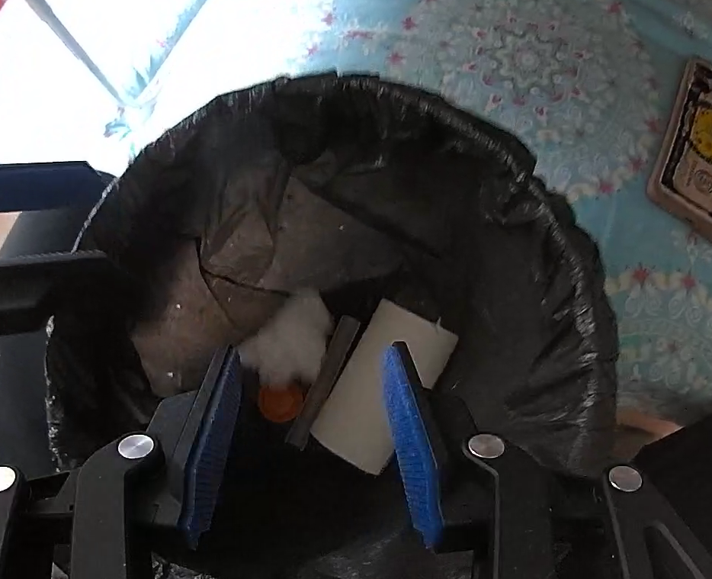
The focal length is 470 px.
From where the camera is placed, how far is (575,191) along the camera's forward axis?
0.951 ft

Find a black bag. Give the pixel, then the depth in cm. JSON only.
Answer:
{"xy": [564, 237], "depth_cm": 13.0}

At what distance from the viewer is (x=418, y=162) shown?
17.8 cm

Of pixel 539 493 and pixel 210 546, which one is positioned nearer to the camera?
pixel 539 493

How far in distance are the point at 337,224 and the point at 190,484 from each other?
0.198 metres

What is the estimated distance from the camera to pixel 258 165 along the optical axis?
0.209 metres

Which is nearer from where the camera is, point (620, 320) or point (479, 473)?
point (479, 473)

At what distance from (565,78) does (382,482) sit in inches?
12.25

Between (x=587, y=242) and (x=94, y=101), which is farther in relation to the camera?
(x=94, y=101)

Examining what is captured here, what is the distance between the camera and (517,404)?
0.159 meters

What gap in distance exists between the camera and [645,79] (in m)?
0.291

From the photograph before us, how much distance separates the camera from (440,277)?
25.9 cm

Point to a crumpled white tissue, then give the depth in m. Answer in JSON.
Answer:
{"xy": [287, 340], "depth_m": 0.296}

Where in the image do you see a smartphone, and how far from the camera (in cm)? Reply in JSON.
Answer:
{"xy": [702, 150], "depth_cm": 26.7}

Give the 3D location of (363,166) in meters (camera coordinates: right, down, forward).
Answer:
(0.003, -0.053, 0.198)

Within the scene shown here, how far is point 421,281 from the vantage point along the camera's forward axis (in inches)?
11.01

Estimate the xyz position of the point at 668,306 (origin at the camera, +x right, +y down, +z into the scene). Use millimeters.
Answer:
(207, 16, 260)

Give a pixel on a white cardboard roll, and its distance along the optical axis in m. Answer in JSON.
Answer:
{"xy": [362, 397], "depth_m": 0.281}

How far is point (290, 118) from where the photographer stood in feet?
0.598

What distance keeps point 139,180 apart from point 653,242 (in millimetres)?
311

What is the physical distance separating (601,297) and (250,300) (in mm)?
208

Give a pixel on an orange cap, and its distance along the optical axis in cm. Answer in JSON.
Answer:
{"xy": [279, 400], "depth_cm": 30.0}
